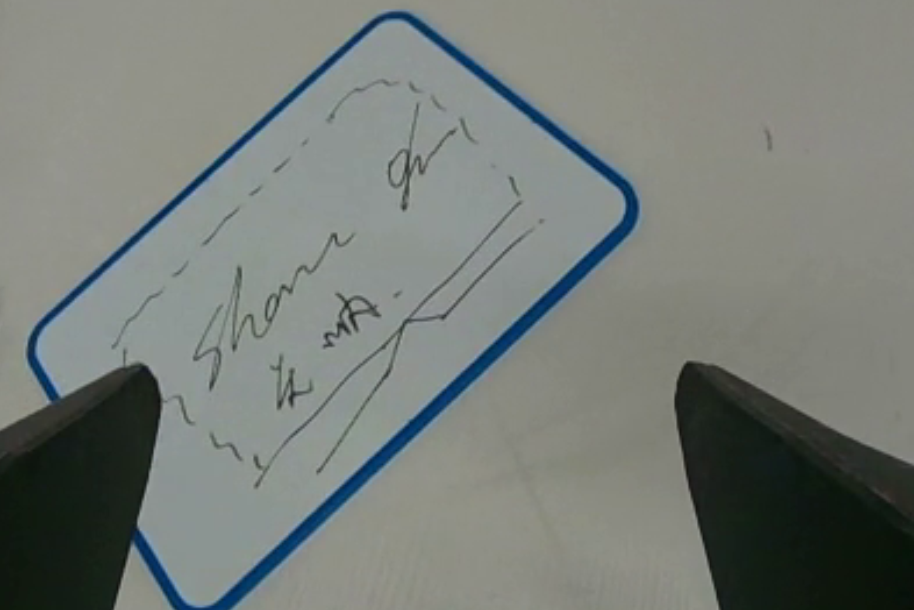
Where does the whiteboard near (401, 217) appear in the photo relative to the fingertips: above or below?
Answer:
above
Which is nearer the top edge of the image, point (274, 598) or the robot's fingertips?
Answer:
the robot's fingertips
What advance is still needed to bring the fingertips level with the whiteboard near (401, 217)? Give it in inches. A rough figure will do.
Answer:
10in
